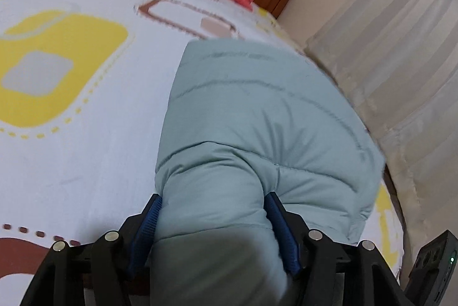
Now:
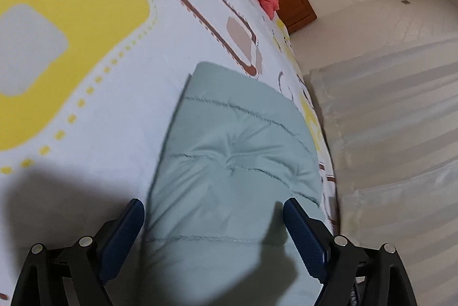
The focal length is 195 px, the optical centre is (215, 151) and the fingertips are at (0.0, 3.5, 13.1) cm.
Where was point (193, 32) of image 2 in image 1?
[169, 37]
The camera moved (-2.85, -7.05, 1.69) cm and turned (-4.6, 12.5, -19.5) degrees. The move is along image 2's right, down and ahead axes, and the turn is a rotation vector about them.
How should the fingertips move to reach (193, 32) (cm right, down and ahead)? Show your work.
Match in image 1: (169, 37)
Lens distortion: too large to triangulate
Depth by eye ≈ 20.6 cm
Right of the camera ≈ -2.7 cm
Down from the camera ≈ -14.6 cm
Offset = (right, down, depth) - fingertips = (-2.7, -14.6, 20.6) - (0.0, 3.5, 13.1) = (-2.7, -18.1, 7.5) cm
Between the fingers? no
